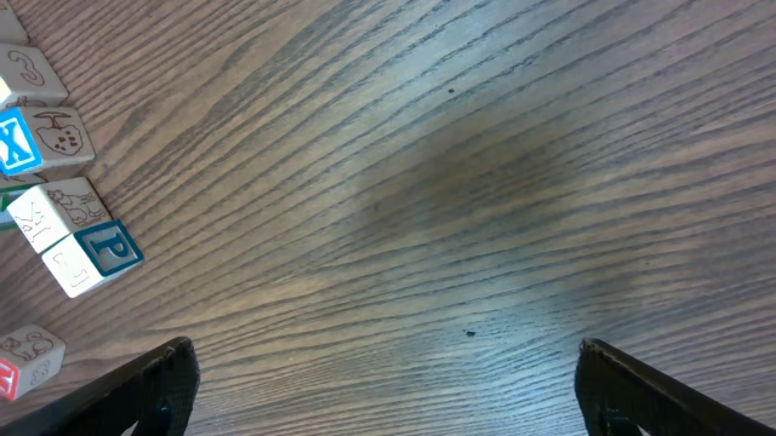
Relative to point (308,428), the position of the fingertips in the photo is higher.
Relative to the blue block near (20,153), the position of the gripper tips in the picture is lower.
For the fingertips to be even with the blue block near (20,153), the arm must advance 12.4 centimeters.
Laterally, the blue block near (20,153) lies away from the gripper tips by 18.9 centimeters to the left.
